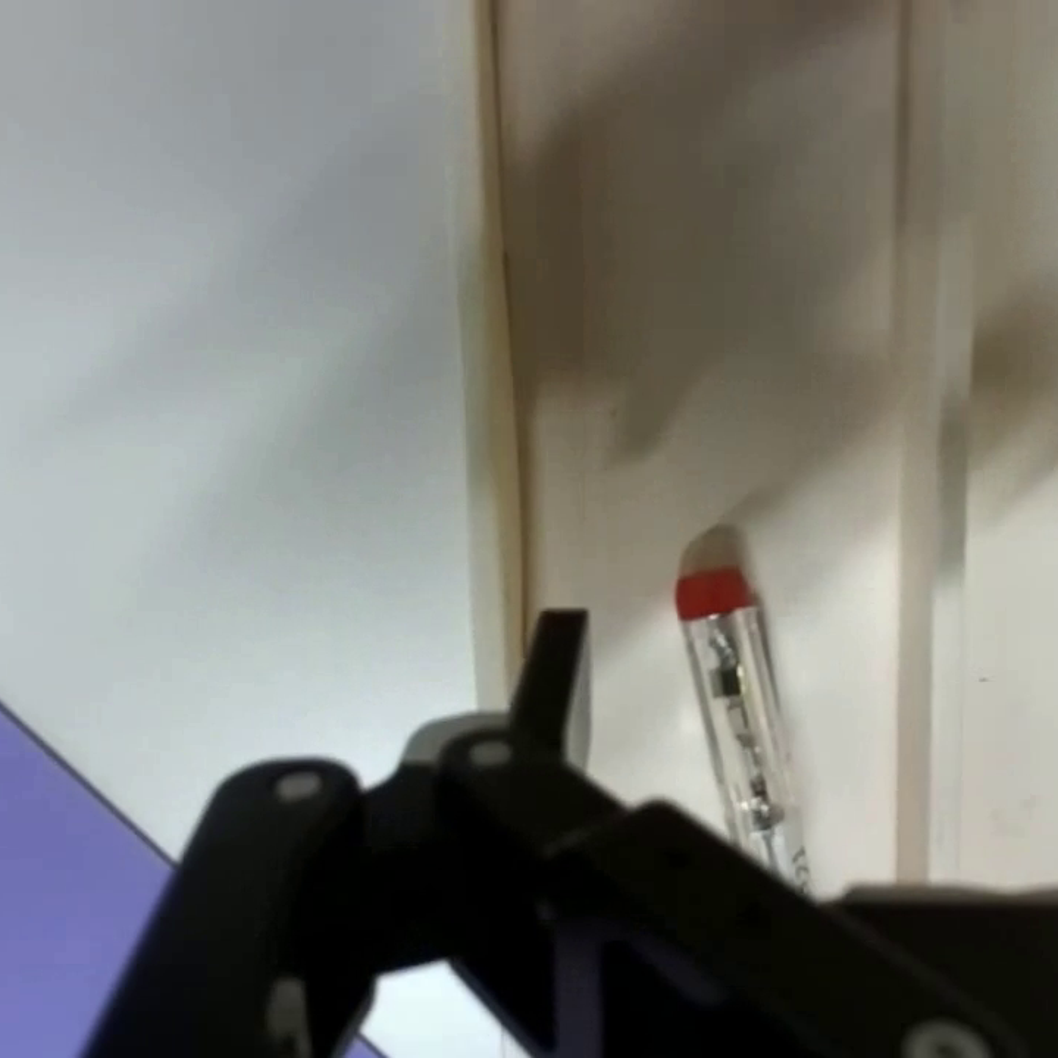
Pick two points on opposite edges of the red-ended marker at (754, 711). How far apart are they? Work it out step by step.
Physical size ≈ 1.7 cm
Endpoints: (703, 722), (782, 705)
Apparent size = √((782 − 703)² + (722 − 705)²) = 81 px
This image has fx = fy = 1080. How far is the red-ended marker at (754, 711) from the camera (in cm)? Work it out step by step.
Depth = focal length × physical size ÷ apparent size = 1080 × 1.7 ÷ 81 = 22.7 cm
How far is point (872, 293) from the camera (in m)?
0.222
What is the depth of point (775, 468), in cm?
22.5
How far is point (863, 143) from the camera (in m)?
0.217
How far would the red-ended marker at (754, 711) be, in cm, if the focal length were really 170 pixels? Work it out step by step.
Depth = focal length × physical size ÷ apparent size = 170 × 1.7 ÷ 81 = 3.6 cm
